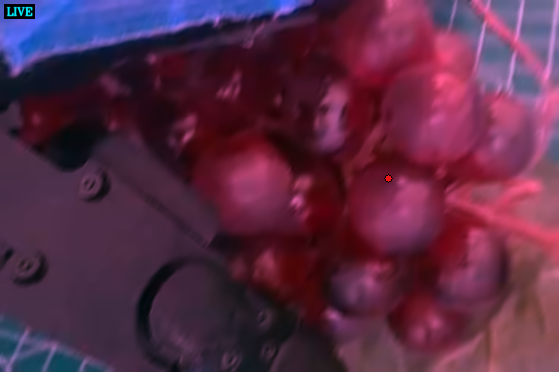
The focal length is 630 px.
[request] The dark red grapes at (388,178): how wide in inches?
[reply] Roughly 0.6 inches
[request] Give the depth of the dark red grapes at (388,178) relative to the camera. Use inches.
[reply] Roughly 4.2 inches
